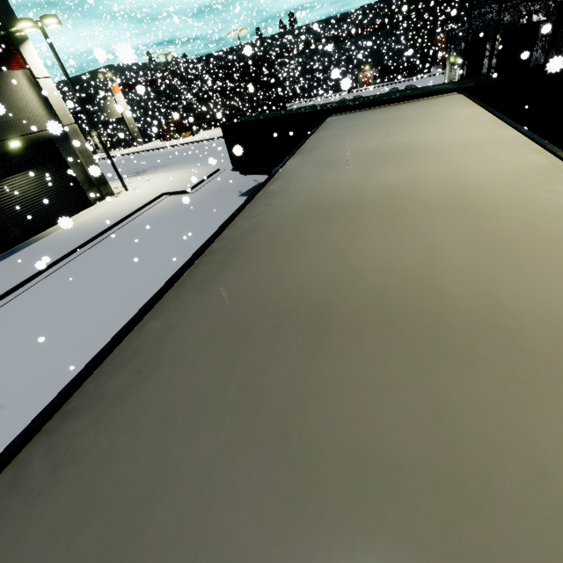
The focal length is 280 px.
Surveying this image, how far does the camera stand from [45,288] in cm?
1143

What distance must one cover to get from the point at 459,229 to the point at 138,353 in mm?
1969

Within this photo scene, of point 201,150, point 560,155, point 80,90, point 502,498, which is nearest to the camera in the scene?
point 502,498

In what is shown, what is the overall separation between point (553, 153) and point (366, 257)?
6.79 feet

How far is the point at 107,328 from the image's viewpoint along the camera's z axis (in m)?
8.45

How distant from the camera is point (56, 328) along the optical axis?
898 cm

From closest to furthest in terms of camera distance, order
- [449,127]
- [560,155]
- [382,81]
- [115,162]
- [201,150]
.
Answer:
[560,155] < [449,127] < [201,150] < [115,162] < [382,81]

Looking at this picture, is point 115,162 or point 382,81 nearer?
point 115,162

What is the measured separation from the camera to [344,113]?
6277 mm

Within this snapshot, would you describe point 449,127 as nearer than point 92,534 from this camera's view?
No

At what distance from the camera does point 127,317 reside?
870cm

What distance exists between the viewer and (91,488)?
3.08ft

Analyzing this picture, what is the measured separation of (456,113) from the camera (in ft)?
14.0

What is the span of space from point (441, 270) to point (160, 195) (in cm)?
2044

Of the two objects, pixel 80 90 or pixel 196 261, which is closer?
pixel 196 261

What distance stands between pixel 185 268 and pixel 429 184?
2086mm

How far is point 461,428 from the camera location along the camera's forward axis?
86 cm

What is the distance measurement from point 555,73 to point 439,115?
1053cm

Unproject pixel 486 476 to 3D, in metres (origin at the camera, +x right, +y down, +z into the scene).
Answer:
(0.55, 0.53, 0.76)

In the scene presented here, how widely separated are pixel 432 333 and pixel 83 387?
1.57m

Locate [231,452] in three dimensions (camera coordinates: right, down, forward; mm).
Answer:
(-166, 572, 941)

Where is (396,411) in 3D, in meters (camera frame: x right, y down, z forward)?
(0.38, 0.43, 0.94)

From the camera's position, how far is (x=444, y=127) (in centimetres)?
370
